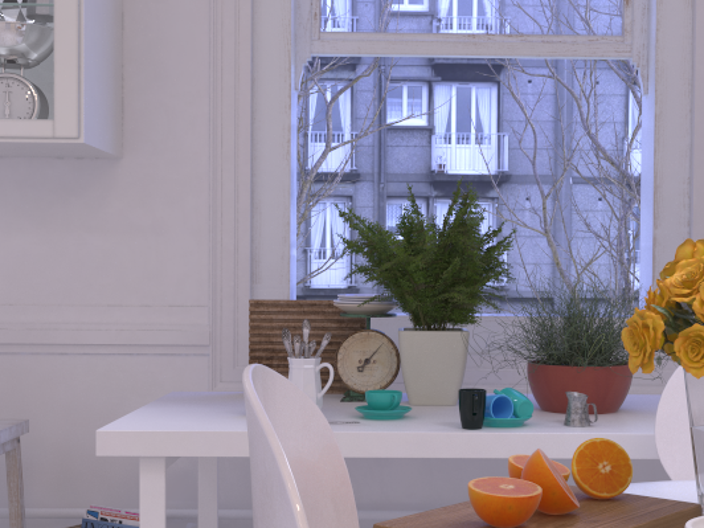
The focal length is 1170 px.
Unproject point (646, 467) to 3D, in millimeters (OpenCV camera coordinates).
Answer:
(825, 571, 3229)

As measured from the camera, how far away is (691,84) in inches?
129

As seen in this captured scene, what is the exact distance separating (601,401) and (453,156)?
4178 millimetres

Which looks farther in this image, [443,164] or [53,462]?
[443,164]

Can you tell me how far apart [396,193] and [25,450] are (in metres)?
3.61

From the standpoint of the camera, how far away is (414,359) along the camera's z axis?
105 inches

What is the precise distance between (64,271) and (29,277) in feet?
0.32

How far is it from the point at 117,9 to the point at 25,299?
833 millimetres

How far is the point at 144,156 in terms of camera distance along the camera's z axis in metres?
3.30

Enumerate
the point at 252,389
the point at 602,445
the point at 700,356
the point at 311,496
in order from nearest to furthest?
the point at 252,389 < the point at 311,496 < the point at 700,356 < the point at 602,445

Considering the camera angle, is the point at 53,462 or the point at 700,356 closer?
the point at 700,356

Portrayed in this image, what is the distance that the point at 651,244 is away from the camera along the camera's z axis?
3.28 meters

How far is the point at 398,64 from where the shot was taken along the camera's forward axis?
21.7 feet

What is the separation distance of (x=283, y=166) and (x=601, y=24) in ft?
3.31

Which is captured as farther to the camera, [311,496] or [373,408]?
[373,408]

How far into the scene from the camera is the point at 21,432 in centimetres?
306

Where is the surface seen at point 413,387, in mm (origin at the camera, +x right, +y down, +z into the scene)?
(142, 283, 2684)

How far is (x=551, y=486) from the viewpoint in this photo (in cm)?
128

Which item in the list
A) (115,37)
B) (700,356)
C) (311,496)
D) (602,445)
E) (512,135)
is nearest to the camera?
(311,496)

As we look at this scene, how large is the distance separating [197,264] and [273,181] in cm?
31

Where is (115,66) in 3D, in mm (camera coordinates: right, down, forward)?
(-633, -529, 3230)

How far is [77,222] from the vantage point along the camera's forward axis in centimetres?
331

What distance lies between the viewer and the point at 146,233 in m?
3.30
